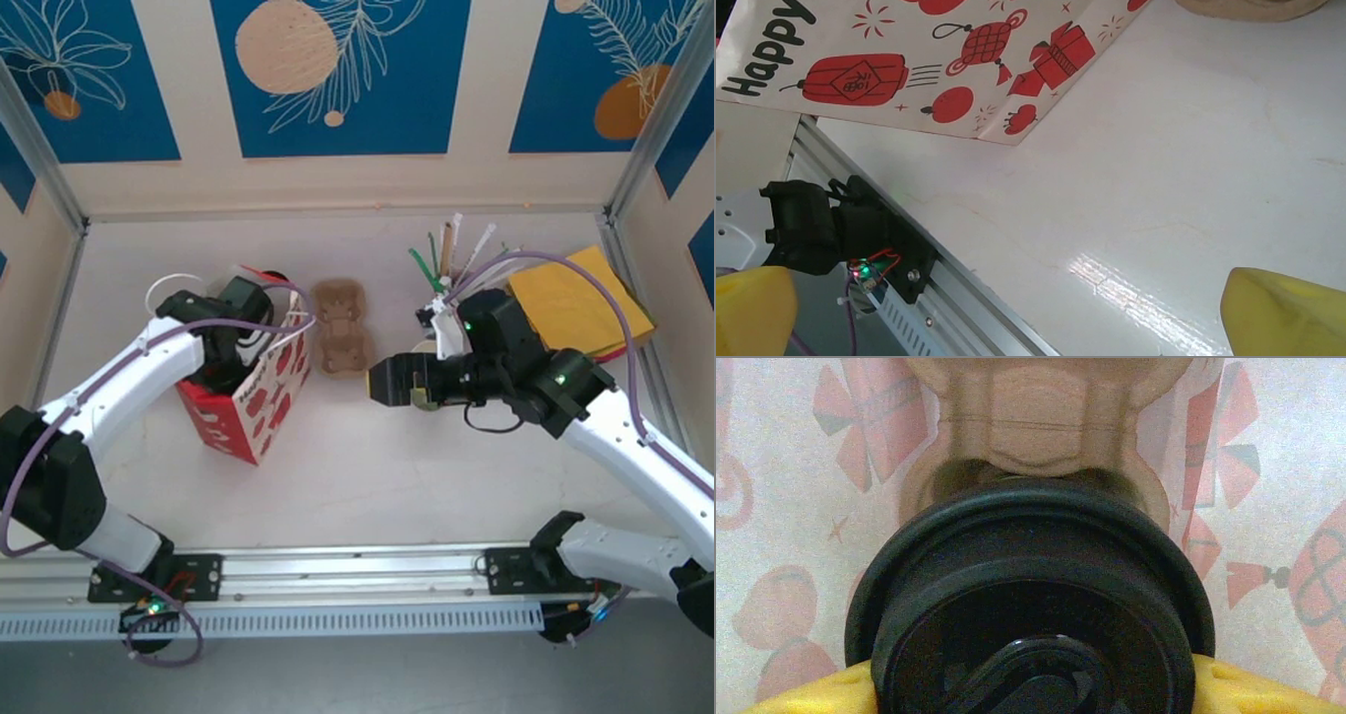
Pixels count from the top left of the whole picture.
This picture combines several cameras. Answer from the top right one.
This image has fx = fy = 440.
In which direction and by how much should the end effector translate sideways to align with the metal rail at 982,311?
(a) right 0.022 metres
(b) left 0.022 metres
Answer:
b
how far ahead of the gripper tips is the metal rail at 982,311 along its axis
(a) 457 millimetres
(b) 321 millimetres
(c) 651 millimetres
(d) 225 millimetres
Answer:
d
